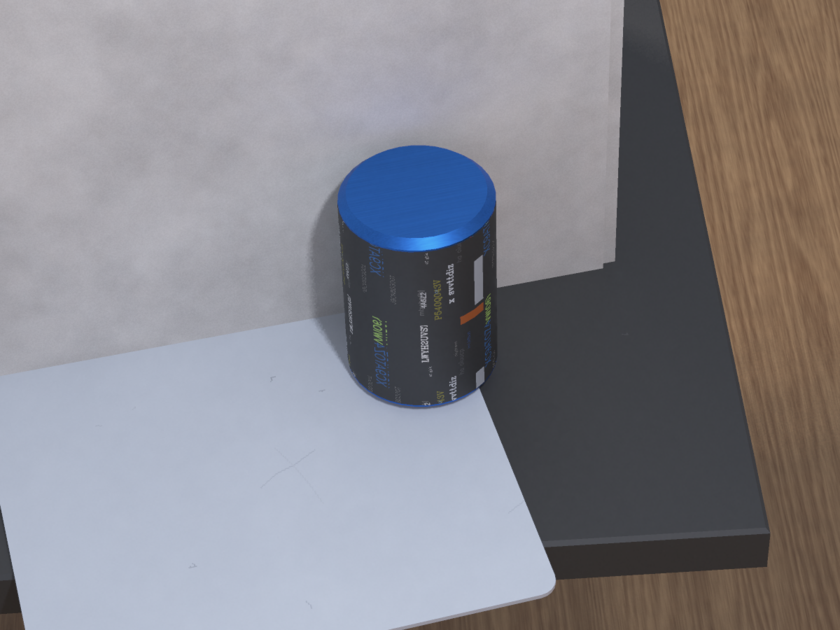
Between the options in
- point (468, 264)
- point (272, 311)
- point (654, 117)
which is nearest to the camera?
point (468, 264)

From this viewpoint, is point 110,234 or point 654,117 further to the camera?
point 654,117

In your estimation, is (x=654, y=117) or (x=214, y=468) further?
(x=654, y=117)

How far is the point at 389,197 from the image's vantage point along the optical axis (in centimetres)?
117.8

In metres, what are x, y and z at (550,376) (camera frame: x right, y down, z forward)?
(0.064, 0.030, 1.249)

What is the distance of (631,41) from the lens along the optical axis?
1.44 meters

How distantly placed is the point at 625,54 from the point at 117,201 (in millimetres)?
360

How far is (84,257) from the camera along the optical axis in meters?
1.22

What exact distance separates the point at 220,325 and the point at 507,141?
6.77 inches

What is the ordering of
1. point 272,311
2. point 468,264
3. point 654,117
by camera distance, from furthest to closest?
point 654,117, point 272,311, point 468,264

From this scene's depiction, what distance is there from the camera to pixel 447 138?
4.003ft

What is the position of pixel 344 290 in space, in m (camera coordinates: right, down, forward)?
(-0.036, -0.012, 1.215)

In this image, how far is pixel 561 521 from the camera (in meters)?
1.18

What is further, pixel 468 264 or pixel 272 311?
pixel 272 311

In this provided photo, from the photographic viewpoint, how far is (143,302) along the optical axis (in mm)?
1245

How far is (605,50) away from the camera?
120.6 centimetres

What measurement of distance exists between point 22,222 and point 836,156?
160.6 cm

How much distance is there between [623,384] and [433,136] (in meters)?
0.15

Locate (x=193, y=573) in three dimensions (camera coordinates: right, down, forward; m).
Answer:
(-0.103, 0.118, 1.160)

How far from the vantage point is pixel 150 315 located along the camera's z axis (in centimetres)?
125.2

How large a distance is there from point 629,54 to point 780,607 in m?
0.92

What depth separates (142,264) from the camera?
1229mm

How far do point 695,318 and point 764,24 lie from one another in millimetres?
1611
